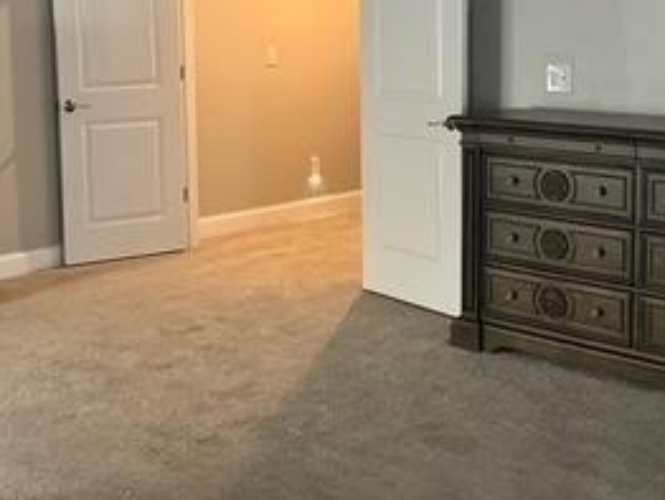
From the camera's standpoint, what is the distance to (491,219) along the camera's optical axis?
15.7ft

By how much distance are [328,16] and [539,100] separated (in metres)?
2.80

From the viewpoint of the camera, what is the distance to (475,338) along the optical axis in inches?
194

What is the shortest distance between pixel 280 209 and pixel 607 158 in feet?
11.5

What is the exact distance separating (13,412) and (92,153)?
2.44 m

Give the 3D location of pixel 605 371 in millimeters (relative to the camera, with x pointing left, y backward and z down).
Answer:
(-1024, -4566, 451)

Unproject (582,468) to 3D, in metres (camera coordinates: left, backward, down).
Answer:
(-0.77, -3.77, 0.67)

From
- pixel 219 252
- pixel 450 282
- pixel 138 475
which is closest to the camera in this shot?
pixel 138 475

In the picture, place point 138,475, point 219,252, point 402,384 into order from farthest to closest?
point 219,252, point 402,384, point 138,475

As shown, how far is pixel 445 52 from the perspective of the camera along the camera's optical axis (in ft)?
17.2

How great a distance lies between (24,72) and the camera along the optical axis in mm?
6166

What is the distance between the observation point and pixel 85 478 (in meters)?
3.69

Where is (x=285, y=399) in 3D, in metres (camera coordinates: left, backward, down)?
(0.17, -4.37, 0.54)

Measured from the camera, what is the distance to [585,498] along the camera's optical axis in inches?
140

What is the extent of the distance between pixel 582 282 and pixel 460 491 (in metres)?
1.26

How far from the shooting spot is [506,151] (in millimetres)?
4690

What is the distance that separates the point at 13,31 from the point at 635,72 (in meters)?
3.21

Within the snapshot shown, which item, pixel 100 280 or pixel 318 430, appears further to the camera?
pixel 100 280

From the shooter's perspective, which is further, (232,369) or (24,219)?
(24,219)

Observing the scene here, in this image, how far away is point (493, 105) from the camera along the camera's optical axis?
5.30m

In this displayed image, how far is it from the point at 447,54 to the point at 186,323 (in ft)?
5.52

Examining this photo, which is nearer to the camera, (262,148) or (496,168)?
(496,168)

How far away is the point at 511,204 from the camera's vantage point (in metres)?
4.72
